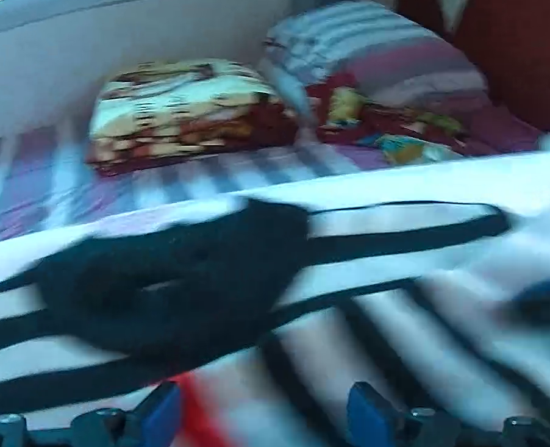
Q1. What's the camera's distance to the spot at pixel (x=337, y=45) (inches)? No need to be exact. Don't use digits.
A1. forty-nine inches

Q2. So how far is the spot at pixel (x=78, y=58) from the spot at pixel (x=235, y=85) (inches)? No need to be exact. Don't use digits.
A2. twenty-eight inches

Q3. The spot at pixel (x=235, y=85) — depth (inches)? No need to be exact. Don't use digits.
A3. forty-three inches

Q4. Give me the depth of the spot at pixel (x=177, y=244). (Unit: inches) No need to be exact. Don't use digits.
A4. nine inches

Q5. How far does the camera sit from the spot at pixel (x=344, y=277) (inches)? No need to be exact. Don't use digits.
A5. nine inches

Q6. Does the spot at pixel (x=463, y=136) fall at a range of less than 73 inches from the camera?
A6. yes

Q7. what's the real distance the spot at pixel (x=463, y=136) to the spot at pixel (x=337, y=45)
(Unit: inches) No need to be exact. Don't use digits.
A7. seventeen inches

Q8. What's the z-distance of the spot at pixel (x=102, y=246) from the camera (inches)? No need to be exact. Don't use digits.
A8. nine inches

